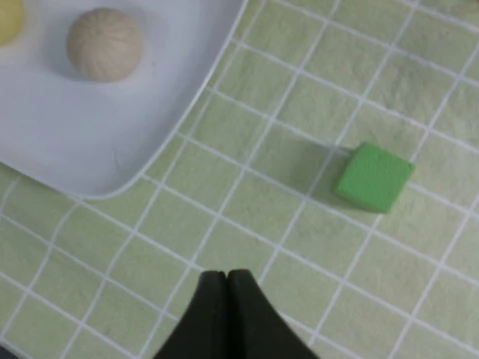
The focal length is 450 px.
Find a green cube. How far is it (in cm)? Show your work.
Location: (377, 173)
Edges: (359, 206), (389, 152)
Apparent size = sqrt((389 - 359)^2 + (206 - 152)^2) = 62 px
True size ≈ 3.7 cm
Distance = focal length * true size / apparent size = 450 * 3.7 / 62 = 26.9 cm
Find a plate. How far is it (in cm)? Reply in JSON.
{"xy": [78, 131], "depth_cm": 33.5}
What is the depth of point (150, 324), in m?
0.318
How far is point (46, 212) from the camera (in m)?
0.336
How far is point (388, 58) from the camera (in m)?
0.311
